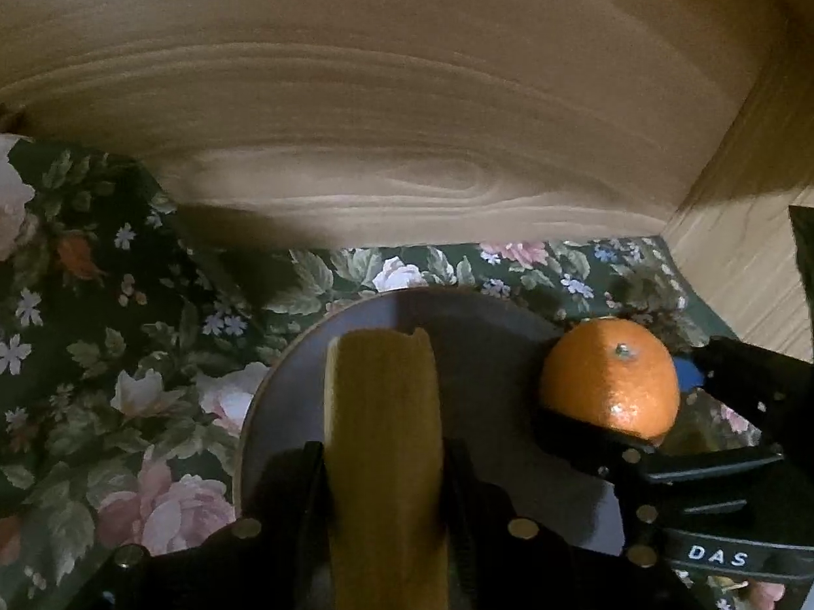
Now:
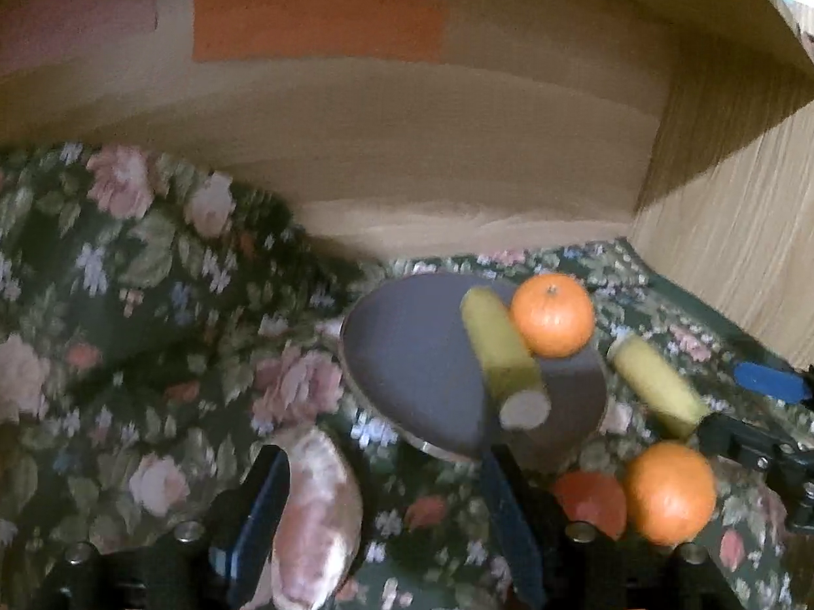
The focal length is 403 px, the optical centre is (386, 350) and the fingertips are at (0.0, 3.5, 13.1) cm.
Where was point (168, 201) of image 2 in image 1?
out of view
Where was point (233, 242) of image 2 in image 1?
[43, 258]
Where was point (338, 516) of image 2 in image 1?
out of view
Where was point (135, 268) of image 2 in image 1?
out of view
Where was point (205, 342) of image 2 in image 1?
[17, 451]
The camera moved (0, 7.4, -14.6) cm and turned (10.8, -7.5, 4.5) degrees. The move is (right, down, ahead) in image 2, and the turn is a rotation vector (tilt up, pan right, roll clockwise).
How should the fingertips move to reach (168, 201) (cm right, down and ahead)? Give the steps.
In image 1: out of view, so can't triangulate
Depth ~ 20.6 cm
Right of the camera ~ -13.2 cm
Down from the camera ~ -9.0 cm
From the fingertips = (right, down, depth) - fingertips = (-13.2, -9.0, 20.6) - (0.0, 3.5, 13.1) = (-13.2, -12.5, 7.5) cm
Would closing now pinch that exact spot? no
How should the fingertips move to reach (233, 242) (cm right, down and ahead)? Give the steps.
In image 1: (43, 258)
Lens distortion: noticeable, but triangulation still works here
Without the rotation = (43, 258) rotated by (-10.8, 7.5, -4.5) degrees = (128, 362)
Shift in y = 362 - 242 = 120 px
Pixels from centre = 362 - 350 = 12 px
Depth = (focal length * move down - pixels from centre * move ahead) / shift = (403 * 7.4 - 12 * (-14.6)) / 120 = (2982.2 - (-175.2)) / 120 = 3157.4 / 120 = 26.3 cm
Right of the camera ~ -10.8 cm
Down from the camera ~ -7.7 cm
From the fingertips = (right, down, depth) - fingertips = (-10.8, -7.7, 26.3) - (0.0, 3.5, 13.1) = (-10.8, -11.2, 13.2) cm
Would closing now pinch that exact spot? no
